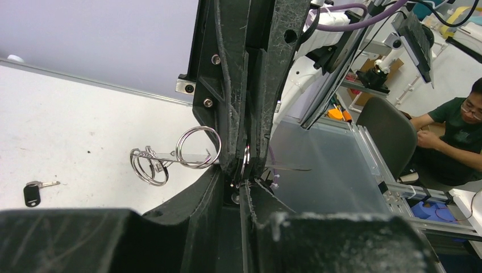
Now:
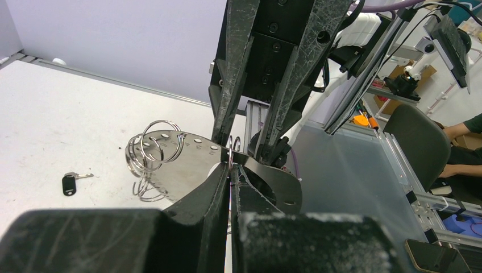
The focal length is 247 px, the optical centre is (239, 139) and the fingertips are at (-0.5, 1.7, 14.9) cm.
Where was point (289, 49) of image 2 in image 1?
[255, 51]
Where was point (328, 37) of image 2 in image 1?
[294, 35]
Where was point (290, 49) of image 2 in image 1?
[256, 51]
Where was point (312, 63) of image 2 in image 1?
[285, 63]
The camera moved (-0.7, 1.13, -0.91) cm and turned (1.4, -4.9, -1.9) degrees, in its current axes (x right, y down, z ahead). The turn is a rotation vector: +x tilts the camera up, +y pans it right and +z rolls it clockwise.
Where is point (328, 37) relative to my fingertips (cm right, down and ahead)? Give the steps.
Match in image 1: (294, 35)
Lens distortion: small
With the camera's turn undone = (294, 35) rotated by (-1.4, 4.9, 1.9) degrees = (319, 42)
Disparity in x = 319 − 328 = -9 px, too small to triangulate
Estimated depth ≈ 15.0 cm
Right of the camera = (x − centre x) × depth ÷ focal length = (328 − 239) × 15.0 ÷ 247 = 5.4 cm
Down from the camera = (y − centre y) × depth ÷ focal length = (37 − 139) × 15.0 ÷ 247 = -6.2 cm
Offset = (right, down, depth) − fingertips = (5.4, -6.2, 15.0) − (-0.5, 1.7, 14.9) = (5.9, -7.9, 0.1) cm
Would the fingertips close on that exact spot? no
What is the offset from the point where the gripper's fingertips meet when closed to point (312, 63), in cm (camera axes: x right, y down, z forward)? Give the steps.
Match in image 1: (285, 63)
Lens distortion: small
With the camera's turn undone = (285, 63) rotated by (-1.4, 4.9, 1.9) degrees = (309, 70)
Disparity in y = 70 − 63 = 7 px, too small to triangulate
Estimated depth ≈ 14.9 cm
Right of the camera = (x − centre x) × depth ÷ focal length = (312 − 239) × 14.9 ÷ 247 = 4.4 cm
Down from the camera = (y − centre y) × depth ÷ focal length = (63 − 139) × 14.9 ÷ 247 = -4.6 cm
Offset = (right, down, depth) − fingertips = (4.4, -4.6, 14.9) − (-0.5, 1.7, 14.9) = (4.9, -6.3, 0.0) cm
Would the fingertips close on that exact spot? no
